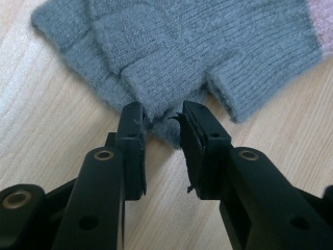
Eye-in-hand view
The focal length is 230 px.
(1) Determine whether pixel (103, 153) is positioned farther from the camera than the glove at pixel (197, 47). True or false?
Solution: False
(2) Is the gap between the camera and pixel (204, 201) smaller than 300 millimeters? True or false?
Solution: True
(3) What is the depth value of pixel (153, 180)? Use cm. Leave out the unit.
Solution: 11.3
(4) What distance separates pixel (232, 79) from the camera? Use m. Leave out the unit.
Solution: 0.109
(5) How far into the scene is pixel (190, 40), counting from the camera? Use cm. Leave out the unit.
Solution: 11.4
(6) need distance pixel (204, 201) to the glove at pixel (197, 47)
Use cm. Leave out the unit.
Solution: 7.9
